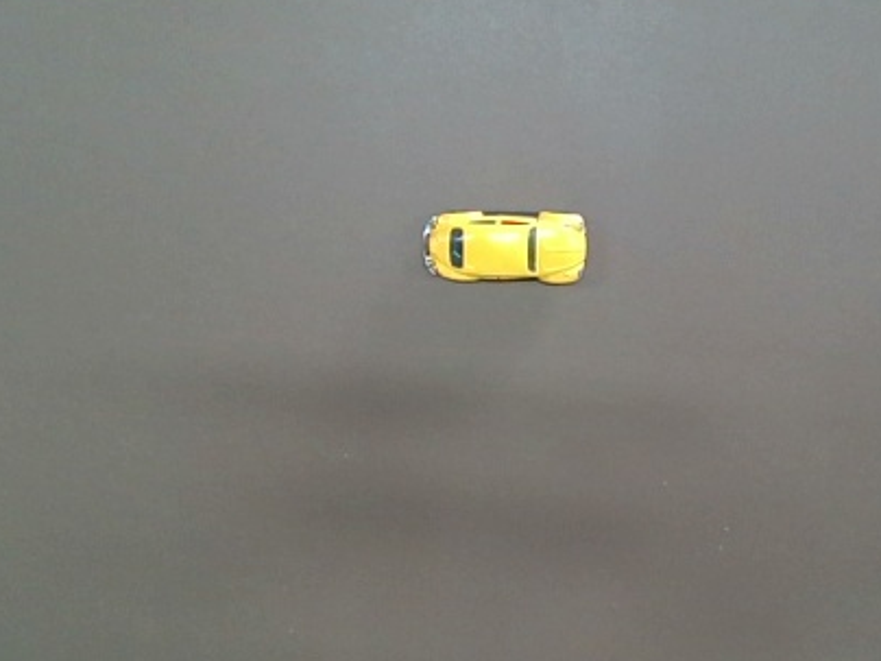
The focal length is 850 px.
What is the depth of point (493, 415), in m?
0.614
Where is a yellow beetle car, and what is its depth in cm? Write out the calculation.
Pixel: (469, 245)
Opposite edges: (423, 245), (585, 249)
Size in pixels = sqrt((585 - 423)**2 + (249 - 245)**2) = 162 px
Physical size ~ 10.8 cm
Depth = focal length * physical size / size in pixels = 850 * 10.8 / 162 = 56.7 cm
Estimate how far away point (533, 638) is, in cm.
65.5
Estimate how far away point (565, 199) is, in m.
0.581
